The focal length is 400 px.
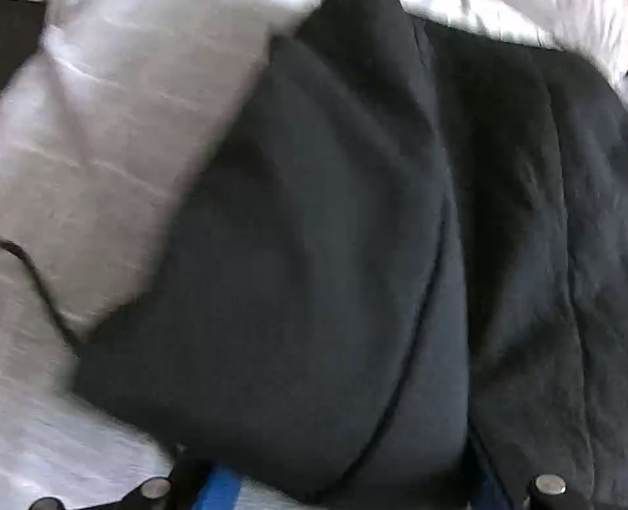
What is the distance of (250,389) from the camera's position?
0.091m

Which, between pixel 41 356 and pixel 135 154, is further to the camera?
pixel 135 154

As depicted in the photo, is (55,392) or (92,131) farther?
(92,131)

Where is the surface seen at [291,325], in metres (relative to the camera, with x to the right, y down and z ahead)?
(-0.006, 0.018, 0.099)

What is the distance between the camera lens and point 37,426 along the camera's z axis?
0.120 meters

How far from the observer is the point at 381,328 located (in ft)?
0.335

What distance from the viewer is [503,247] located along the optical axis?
155mm

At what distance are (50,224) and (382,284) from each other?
0.158 metres

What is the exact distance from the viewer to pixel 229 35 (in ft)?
0.858

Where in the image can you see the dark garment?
[432,259]

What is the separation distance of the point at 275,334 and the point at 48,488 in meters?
0.115

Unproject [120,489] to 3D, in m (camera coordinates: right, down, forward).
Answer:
(-0.075, 0.083, 0.118)

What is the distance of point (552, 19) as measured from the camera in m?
0.422

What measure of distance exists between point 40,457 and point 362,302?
0.447 ft

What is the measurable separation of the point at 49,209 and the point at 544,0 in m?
0.602

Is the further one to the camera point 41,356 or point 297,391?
point 41,356

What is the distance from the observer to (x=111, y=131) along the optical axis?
7.65 inches

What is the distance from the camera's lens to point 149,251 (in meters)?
0.171
